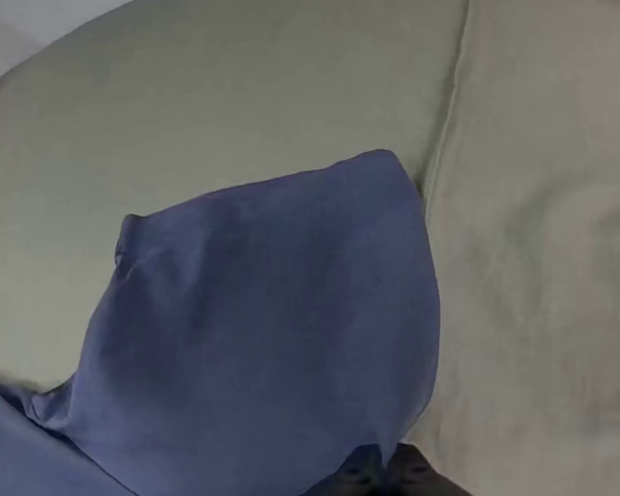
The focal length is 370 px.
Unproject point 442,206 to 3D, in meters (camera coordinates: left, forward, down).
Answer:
(-0.066, 0.179, -0.022)

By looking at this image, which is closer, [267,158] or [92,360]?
[92,360]

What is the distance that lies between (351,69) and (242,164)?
11.9 cm

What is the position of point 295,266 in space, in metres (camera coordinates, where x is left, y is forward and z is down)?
(0.007, 0.170, 0.008)

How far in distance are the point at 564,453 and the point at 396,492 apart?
0.08 metres

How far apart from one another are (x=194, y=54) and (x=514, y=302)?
0.37 m

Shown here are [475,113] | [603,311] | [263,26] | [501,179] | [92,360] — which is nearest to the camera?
[603,311]

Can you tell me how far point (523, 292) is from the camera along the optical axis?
14.5cm

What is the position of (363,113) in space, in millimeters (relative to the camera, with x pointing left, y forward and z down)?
(-32, 233, -88)

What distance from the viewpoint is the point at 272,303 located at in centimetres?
16.3

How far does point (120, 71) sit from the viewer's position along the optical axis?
385 mm

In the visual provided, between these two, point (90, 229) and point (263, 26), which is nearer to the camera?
point (90, 229)

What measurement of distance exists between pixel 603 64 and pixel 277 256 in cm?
32.9

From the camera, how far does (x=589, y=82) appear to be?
0.737 ft

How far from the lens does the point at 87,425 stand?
0.491 ft

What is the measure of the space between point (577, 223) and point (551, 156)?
5.1 cm

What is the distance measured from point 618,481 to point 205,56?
0.44 metres

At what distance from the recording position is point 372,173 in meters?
0.19

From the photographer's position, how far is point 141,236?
0.20 meters

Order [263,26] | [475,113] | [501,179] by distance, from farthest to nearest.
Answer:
[263,26]
[475,113]
[501,179]

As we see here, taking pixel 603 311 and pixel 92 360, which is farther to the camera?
pixel 92 360

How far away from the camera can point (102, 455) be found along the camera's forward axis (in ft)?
0.47

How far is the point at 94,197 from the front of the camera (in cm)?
25.1
